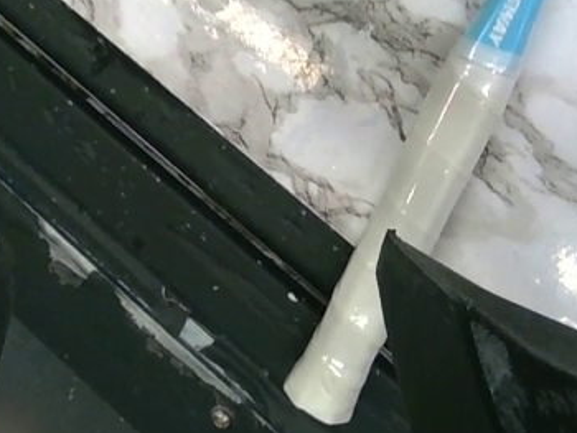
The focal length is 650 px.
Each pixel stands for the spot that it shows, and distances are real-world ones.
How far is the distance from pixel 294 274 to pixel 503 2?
142 mm

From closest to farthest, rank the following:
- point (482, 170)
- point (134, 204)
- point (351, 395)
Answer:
point (482, 170) → point (351, 395) → point (134, 204)

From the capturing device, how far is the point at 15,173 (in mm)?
315

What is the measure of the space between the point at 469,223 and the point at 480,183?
0.016 metres

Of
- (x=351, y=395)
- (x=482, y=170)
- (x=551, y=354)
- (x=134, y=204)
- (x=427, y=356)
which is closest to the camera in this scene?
(x=551, y=354)

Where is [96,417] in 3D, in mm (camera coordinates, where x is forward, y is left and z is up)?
(346, 103, -108)

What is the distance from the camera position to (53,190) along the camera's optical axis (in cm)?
31.2

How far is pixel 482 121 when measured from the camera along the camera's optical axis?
231 millimetres

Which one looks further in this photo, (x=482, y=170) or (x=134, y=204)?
(x=134, y=204)

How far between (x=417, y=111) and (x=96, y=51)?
5.74 inches

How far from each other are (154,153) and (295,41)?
0.087 meters

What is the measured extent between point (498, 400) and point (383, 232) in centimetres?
16.7

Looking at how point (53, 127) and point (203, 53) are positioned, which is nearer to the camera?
point (203, 53)

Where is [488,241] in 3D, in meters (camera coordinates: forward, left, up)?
(0.260, -0.076, -0.009)

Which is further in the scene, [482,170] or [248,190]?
[248,190]

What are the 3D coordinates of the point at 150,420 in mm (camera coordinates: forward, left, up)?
(335, 71, -105)

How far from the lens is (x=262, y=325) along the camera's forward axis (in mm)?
302

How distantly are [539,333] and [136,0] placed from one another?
228 millimetres

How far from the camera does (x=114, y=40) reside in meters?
0.278

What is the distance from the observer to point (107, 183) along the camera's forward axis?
303 mm

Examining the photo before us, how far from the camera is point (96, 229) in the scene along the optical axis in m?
0.312

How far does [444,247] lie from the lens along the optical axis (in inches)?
10.45

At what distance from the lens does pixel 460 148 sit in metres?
0.236
